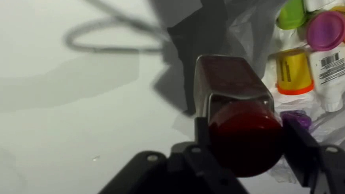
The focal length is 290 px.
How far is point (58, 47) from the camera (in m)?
0.366
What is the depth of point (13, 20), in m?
0.343
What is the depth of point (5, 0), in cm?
33.2
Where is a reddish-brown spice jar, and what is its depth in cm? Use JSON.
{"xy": [232, 72], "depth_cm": 20.8}
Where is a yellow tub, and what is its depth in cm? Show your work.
Location: (294, 70)
Endpoints: (287, 50), (297, 94)
Size in the image = sqrt((297 - 287)^2 + (94 - 50)^2) = 45 px
True size: about 6.4 cm
Depth = focal length * true size / size in the image = 290 * 6.4 / 45 = 41.2 cm
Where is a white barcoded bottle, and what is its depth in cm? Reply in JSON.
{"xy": [331, 72], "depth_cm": 41.5}
